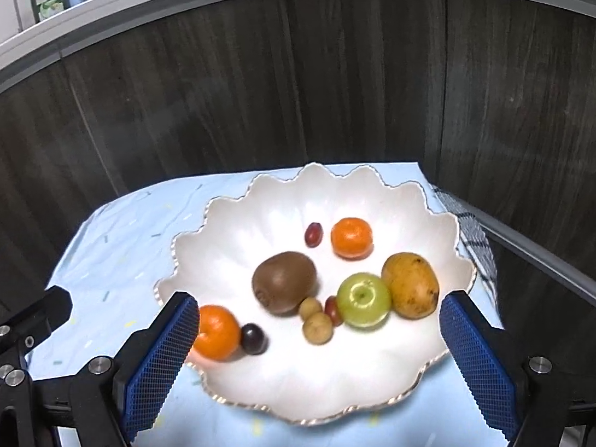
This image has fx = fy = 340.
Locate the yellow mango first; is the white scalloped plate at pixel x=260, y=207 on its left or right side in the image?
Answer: left
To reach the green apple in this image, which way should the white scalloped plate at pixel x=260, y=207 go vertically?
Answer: down
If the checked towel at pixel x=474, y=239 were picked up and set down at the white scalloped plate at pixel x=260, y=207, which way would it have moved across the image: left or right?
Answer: left
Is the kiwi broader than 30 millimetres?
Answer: yes
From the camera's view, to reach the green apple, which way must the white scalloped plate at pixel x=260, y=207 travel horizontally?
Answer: right
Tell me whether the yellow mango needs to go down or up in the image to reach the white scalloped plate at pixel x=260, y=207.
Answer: up
